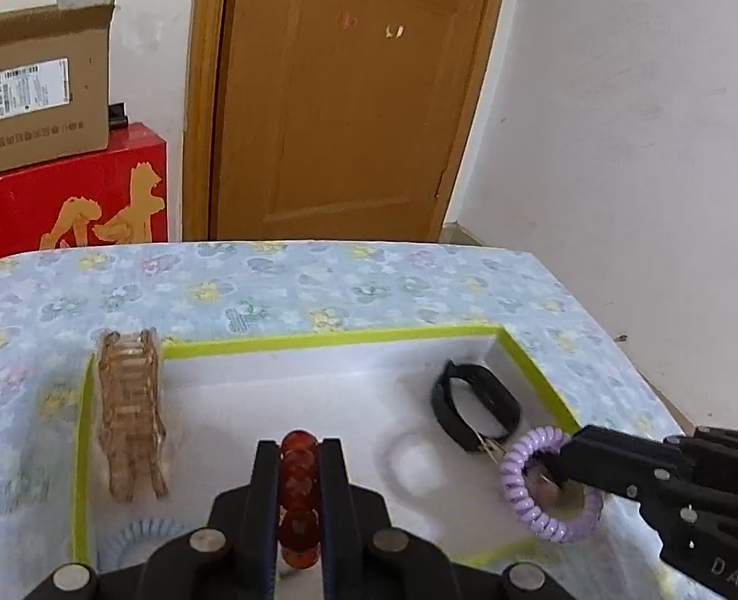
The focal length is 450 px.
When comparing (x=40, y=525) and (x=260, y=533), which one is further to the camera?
(x=40, y=525)

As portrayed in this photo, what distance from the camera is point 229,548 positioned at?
7.0 centimetres

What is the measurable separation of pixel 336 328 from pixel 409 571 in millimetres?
262

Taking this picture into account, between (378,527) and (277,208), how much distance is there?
1.046 m

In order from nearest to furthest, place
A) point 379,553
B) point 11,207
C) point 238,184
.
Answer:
1. point 379,553
2. point 11,207
3. point 238,184

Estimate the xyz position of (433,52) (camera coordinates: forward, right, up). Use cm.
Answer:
(109.2, 20.0, 68.3)

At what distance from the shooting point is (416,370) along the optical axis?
30.5 cm

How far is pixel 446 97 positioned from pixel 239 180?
0.685 meters

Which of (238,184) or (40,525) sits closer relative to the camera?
(40,525)

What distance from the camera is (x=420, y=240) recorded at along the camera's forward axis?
1563 millimetres

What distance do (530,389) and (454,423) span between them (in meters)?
0.072

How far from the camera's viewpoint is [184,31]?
0.701 metres

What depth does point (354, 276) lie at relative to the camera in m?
0.390

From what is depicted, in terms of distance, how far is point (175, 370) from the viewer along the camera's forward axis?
234mm

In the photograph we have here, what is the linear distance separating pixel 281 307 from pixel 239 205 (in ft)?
2.405

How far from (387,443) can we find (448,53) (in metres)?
1.205

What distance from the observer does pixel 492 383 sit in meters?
0.288

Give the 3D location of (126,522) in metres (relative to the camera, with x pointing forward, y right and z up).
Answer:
(0.165, -0.110, -0.103)

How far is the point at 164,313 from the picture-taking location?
29.5 cm

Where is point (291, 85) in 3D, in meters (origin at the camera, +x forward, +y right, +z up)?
(0.892, -0.153, 0.477)

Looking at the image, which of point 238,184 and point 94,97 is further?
point 238,184

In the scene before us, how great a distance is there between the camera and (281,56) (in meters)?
0.833

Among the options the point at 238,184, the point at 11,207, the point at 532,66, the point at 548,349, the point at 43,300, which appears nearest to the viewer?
the point at 43,300
